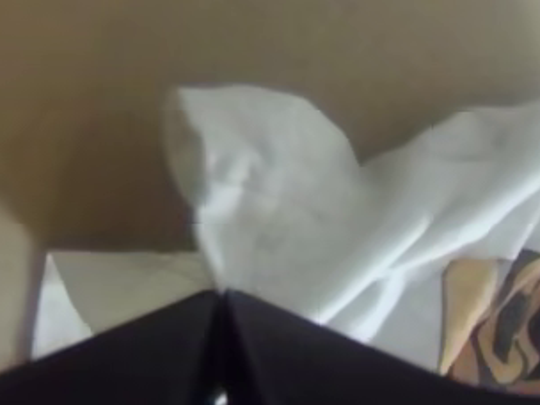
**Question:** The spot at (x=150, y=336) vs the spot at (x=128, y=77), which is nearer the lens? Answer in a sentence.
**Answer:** Between the spot at (x=150, y=336) and the spot at (x=128, y=77), the one that comes first in depth is the spot at (x=150, y=336).

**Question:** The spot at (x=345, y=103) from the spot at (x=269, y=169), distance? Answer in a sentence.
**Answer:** A string stretched from the spot at (x=345, y=103) to the spot at (x=269, y=169) would measure 52 mm.

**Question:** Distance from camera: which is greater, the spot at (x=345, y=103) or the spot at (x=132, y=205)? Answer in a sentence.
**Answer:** Of the spot at (x=345, y=103) and the spot at (x=132, y=205), the one with the larger depth is the spot at (x=345, y=103).

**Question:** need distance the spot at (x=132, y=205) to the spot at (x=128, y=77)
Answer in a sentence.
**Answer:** The spot at (x=132, y=205) and the spot at (x=128, y=77) are 36 mm apart.

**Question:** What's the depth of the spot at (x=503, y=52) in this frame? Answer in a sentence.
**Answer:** In camera coordinates, the spot at (x=503, y=52) has a depth of 298 mm.

